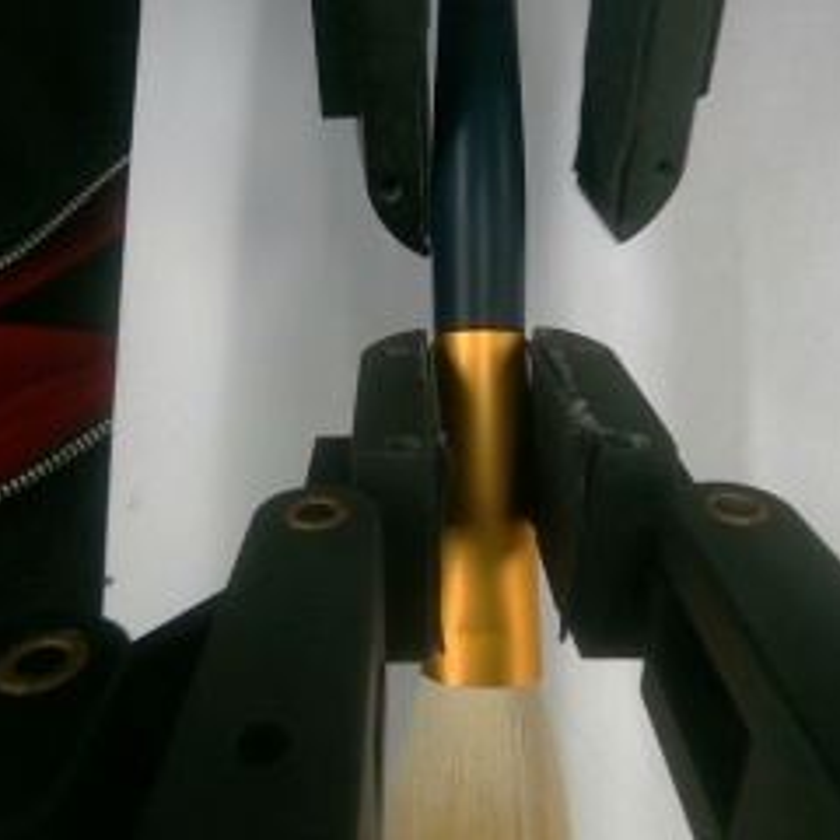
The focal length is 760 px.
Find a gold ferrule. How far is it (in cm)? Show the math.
Pixel: (484, 656)
Opposite edges: (483, 330), (483, 684)
Size in pixels = 684 - 330 = 354 px
Real size ≈ 4.1 cm
Depth = focal length · real size / size in pixels = 760 · 4.1 / 354 = 8.8 cm
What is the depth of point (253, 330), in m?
0.19
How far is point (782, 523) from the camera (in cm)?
7.2
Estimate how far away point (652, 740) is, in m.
0.16
